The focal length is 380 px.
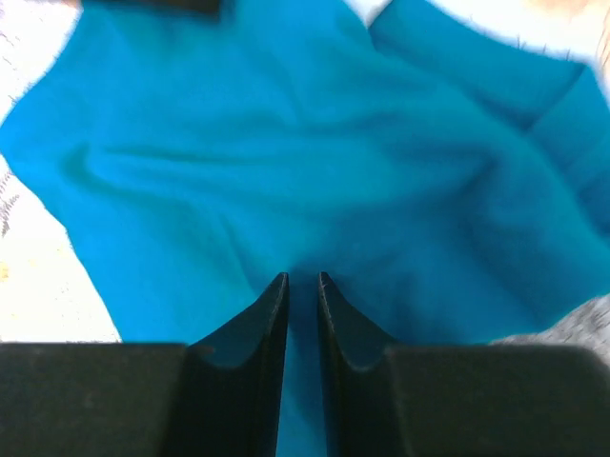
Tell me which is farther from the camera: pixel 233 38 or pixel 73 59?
pixel 73 59

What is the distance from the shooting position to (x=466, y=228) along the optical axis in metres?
0.125

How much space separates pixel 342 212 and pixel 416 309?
0.043 metres

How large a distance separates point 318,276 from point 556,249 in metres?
0.078

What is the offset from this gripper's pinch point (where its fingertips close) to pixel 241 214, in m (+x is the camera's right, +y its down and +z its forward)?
(-0.025, -0.027, 0.009)

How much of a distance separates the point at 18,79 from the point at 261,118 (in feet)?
0.698

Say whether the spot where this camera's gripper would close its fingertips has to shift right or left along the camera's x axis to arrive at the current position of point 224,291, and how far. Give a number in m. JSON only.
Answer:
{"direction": "left", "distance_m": 0.034}

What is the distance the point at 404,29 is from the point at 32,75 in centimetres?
24.6

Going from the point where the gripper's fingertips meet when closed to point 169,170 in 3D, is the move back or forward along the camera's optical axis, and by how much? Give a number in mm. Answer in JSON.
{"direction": "forward", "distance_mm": 23}

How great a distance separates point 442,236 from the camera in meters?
0.128

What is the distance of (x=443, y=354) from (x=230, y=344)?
0.179 feet

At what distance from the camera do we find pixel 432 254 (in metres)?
0.129

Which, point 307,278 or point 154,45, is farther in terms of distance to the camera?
point 154,45

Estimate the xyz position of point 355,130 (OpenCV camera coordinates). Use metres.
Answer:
(0.019, -0.038, 0.138)

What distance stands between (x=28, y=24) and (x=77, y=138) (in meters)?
0.119

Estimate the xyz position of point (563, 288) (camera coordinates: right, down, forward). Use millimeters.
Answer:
(80, 17, 115)

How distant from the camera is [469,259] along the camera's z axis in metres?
0.124

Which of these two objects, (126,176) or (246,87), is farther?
(126,176)

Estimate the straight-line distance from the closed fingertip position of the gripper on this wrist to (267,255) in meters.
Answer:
0.018

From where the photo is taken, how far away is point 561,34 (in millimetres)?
121

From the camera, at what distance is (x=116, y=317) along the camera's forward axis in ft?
0.594

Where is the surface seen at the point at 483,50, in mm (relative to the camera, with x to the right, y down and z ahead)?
(62, -63, 129)

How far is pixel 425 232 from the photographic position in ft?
0.426

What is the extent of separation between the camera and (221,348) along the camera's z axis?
7.5cm

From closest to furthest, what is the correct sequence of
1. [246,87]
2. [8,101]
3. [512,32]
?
[512,32]
[246,87]
[8,101]

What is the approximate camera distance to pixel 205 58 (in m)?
0.167

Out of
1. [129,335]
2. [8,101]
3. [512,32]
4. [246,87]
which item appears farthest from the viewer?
[8,101]
